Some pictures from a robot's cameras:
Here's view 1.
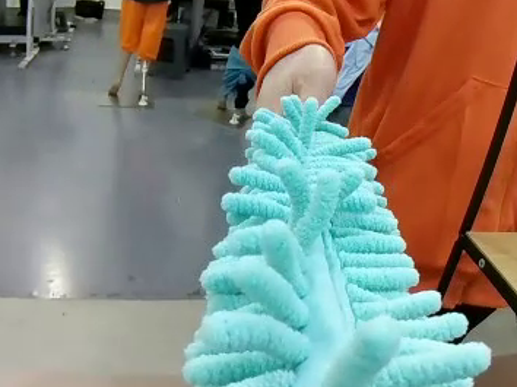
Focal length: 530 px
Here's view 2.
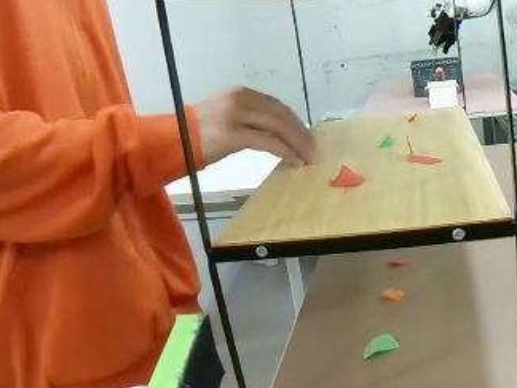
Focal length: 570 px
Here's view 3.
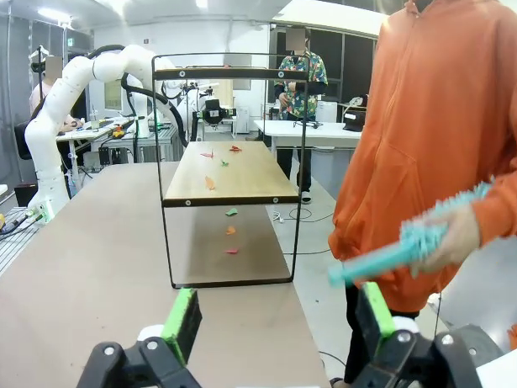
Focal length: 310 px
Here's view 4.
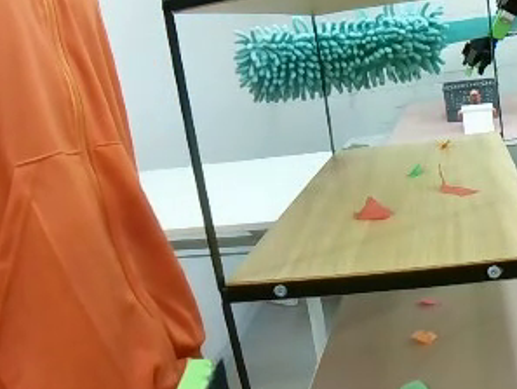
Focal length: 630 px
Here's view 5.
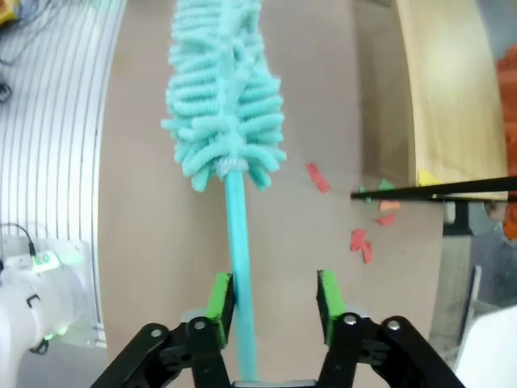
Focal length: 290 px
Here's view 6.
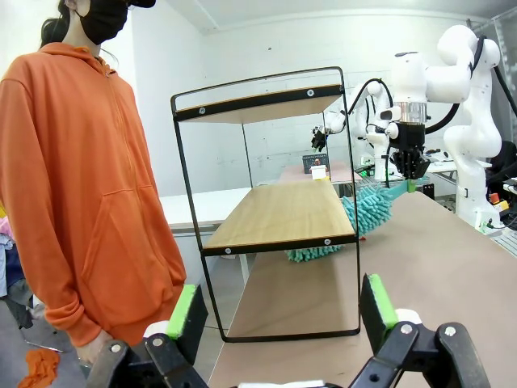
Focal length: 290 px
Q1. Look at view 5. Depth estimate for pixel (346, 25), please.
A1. 0.42 m

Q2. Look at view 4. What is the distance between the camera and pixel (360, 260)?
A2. 0.38 m

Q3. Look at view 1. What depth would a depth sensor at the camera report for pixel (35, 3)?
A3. 3.92 m

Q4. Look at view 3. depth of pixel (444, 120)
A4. 0.46 m

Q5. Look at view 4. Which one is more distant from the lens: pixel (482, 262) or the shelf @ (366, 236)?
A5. the shelf @ (366, 236)

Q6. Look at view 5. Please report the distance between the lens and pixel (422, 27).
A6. 0.26 m

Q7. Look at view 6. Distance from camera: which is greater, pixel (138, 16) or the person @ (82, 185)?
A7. pixel (138, 16)

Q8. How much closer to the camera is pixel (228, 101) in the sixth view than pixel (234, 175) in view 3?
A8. 0.19 m

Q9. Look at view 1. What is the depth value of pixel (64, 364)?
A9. 1.48 m

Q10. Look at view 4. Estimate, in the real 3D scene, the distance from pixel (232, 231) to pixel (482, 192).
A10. 0.63 m

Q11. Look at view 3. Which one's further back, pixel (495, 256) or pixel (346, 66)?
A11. pixel (346, 66)

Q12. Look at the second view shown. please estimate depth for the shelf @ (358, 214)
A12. 0.39 m

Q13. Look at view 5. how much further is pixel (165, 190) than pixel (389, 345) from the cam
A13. 0.34 m

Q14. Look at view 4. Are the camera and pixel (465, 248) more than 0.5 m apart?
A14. no

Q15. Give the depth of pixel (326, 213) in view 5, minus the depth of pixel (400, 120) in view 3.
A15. -0.12 m

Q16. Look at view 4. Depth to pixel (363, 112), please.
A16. 3.55 m

